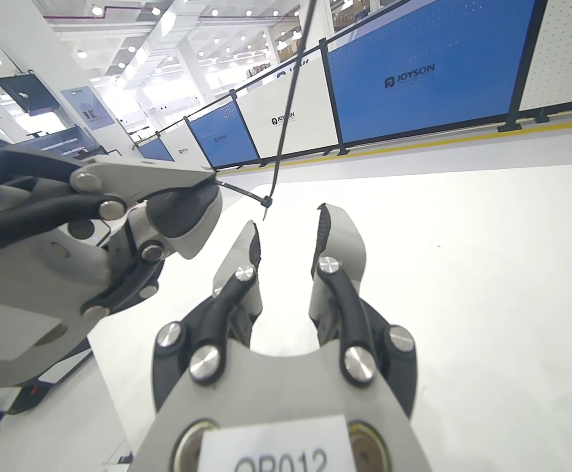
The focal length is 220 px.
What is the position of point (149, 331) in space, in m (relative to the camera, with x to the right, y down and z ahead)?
(-0.230, 0.175, 0.326)

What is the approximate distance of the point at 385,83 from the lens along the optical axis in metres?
1.887

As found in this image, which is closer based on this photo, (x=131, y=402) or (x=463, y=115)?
(x=131, y=402)

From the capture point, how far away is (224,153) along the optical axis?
345.1 centimetres

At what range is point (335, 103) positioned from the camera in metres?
2.204

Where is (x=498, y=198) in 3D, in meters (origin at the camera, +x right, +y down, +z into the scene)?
(0.317, -0.041, 0.305)

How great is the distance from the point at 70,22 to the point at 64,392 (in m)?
6.394

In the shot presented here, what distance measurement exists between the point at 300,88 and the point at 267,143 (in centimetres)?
85.9

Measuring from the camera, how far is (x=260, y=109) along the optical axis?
2.667 meters

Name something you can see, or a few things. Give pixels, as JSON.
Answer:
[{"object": "zip tie", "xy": [268, 200]}]

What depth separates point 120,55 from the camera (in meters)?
4.599

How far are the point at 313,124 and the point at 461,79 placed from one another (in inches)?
53.72

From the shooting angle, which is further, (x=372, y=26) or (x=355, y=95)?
(x=355, y=95)

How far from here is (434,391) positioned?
6.49 inches

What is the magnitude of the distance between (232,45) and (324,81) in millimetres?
5128

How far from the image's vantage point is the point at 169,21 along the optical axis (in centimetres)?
436.8

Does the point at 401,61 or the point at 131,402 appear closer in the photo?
the point at 131,402

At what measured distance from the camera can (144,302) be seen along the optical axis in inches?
15.45
